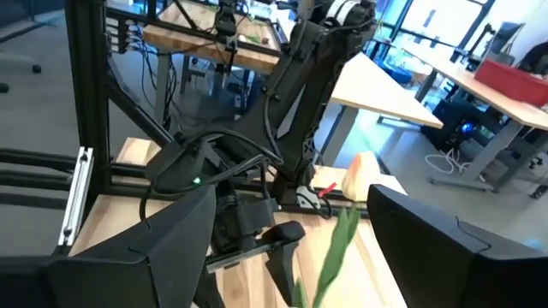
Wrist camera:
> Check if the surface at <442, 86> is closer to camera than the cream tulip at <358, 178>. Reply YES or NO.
NO
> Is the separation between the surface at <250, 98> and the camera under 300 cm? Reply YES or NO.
YES
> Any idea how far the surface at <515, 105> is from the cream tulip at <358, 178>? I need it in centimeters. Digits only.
287.1
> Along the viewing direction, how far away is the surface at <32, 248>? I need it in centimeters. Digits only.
117.8
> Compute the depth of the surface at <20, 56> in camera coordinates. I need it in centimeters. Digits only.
226.6
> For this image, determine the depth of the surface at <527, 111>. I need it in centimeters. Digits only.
224.1
